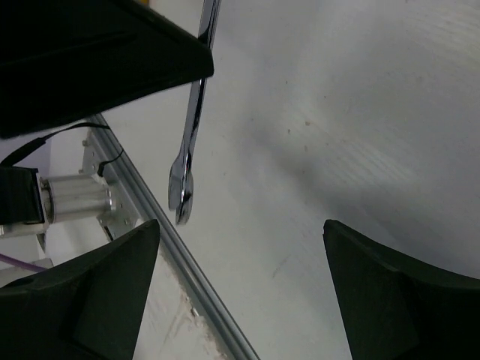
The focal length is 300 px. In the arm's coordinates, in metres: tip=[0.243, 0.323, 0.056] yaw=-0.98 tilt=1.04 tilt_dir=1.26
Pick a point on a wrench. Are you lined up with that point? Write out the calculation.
Wrench: at (191, 127)
Where the gripper would land if lowered vertically: (314, 209)
Offset right in the picture ~ -0.042 m
Offset up in the picture ~ 0.052 m
Picture right, in the arm's axes = (cos(yaw), sin(yaw)) = (cos(-0.98), sin(-0.98)) = (0.557, -0.830)
Picture up, in the arm's axes = (-sin(yaw), cos(yaw)) = (0.830, 0.557)
Move = offset right * picture right + offset up * picture up = -0.042 * (0.557, -0.830) + 0.052 * (0.830, 0.557) = (0.020, 0.064) m
Goal = tip + move = (0.243, 0.323) + (0.020, 0.064) = (0.263, 0.387) m
Length of the move = sqrt(0.020**2 + 0.064**2) = 0.067 m
Lined up (within 0.02 m)? 0.067 >= 0.02, so no
